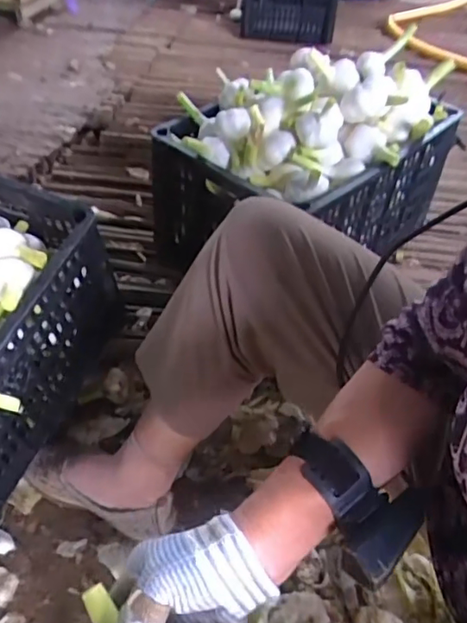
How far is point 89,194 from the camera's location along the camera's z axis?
1.182 m

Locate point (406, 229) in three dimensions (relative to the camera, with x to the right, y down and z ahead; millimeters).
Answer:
(318, -151, 1033)

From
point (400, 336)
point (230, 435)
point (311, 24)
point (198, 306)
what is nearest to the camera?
point (400, 336)

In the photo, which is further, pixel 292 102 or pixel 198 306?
pixel 292 102

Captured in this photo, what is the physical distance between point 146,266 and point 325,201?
379mm

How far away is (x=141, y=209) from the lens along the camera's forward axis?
3.674 ft

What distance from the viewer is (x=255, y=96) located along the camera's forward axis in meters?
0.875

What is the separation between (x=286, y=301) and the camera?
0.526 meters

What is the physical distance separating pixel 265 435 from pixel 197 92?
4.035 ft

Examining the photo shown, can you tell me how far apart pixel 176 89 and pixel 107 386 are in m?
1.124

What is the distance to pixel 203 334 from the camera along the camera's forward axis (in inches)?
22.62

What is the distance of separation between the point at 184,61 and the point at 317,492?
1702mm

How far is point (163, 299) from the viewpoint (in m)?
0.923

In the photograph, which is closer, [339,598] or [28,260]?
[339,598]

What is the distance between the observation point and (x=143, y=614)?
334mm

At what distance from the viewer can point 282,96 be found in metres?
0.823

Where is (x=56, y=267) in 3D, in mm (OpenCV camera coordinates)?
(-209, -52, 656)

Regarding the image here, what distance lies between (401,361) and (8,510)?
22.44 inches

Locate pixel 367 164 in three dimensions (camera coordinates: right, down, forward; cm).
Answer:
(19.4, -21.3, 81.1)

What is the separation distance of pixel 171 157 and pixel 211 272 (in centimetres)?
37.0

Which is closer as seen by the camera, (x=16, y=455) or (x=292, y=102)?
(x=16, y=455)

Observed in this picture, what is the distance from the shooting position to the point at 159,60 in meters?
1.824

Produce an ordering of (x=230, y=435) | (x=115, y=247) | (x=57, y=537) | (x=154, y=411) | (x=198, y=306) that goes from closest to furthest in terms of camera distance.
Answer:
(x=198, y=306), (x=154, y=411), (x=57, y=537), (x=230, y=435), (x=115, y=247)
